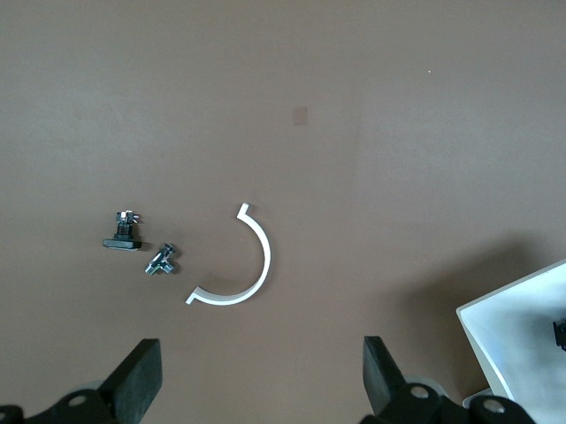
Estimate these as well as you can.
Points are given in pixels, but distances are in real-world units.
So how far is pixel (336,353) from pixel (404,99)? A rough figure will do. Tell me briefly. Best guess: 17 inches.
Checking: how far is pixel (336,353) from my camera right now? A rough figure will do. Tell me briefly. Close to 23 inches.
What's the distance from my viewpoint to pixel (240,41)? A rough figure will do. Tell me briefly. Looks like 21 inches.
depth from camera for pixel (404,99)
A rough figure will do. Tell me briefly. 21 inches or so.
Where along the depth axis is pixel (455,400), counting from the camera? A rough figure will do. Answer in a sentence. Pixel (455,400) sits about 23 inches away.
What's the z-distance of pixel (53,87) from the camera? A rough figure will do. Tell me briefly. About 22 inches.
